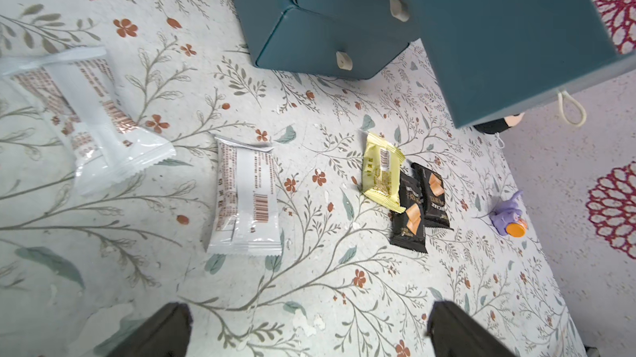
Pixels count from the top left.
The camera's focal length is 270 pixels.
fingertip move to the whitish packet seen at [64, 82]	Left by 14.5 centimeters, up by 5.8 centimeters, forward by 9.6 centimeters
